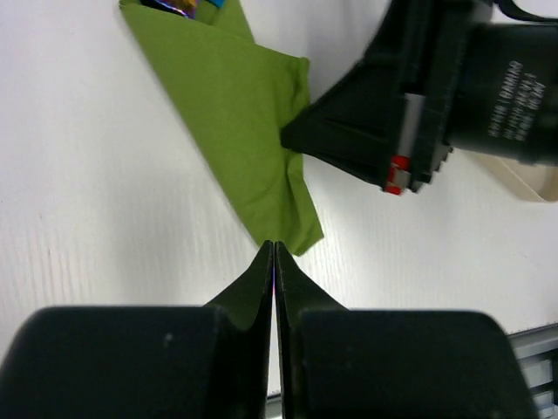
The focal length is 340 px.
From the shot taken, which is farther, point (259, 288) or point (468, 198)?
point (468, 198)

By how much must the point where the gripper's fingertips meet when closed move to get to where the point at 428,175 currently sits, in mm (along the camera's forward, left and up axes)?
(13, -74, 36)

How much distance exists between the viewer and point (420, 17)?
14.1 cm

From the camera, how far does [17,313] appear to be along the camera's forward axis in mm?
200

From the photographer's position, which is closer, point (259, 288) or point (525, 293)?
point (259, 288)

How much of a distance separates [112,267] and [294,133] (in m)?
0.143

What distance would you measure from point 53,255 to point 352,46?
24.1 cm

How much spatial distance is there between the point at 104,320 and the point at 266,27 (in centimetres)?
23.7

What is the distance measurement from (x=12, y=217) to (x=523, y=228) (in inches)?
15.01

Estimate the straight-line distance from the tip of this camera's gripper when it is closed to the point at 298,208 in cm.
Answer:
9.0

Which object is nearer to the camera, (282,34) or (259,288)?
(259,288)

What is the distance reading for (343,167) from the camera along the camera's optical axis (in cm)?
20.0

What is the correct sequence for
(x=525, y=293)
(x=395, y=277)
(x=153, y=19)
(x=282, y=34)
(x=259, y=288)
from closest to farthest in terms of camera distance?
(x=259, y=288)
(x=153, y=19)
(x=282, y=34)
(x=395, y=277)
(x=525, y=293)

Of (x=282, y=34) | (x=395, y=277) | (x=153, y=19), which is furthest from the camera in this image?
(x=395, y=277)

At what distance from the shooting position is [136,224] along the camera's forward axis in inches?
8.45

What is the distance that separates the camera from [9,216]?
197 millimetres

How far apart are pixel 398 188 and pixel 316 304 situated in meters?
0.102

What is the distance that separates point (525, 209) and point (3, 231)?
386mm

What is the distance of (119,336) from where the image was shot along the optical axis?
33 mm

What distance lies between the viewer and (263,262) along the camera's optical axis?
0.402ft

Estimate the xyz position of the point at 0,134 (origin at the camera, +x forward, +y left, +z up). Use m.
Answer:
(0.194, 0.160, 0.044)

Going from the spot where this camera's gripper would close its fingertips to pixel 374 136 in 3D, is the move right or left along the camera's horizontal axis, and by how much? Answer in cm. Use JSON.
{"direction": "right", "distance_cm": 5.4}

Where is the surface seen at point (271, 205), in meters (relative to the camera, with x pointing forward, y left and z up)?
(0.230, 0.006, 0.004)

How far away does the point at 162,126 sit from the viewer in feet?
0.707

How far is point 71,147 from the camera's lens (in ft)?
0.667

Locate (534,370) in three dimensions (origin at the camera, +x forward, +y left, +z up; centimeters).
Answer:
(30.2, -22.8, -14.2)

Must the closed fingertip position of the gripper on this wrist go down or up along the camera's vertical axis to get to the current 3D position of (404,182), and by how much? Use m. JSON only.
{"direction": "up", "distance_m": 0.032}
